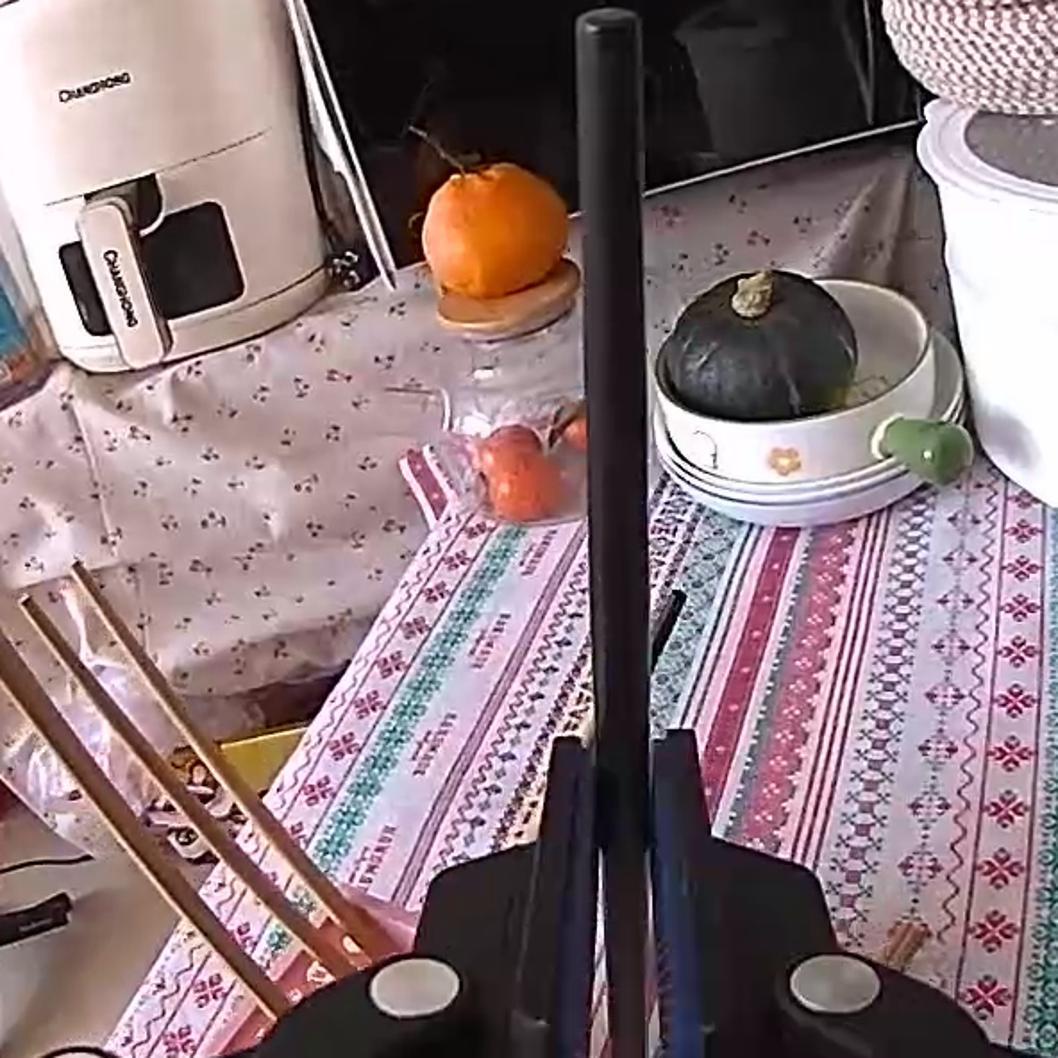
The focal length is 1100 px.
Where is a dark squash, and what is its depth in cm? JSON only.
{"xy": [767, 344], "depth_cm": 54.1}
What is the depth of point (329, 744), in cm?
51.7
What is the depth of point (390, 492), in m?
0.785
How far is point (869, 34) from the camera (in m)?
0.667
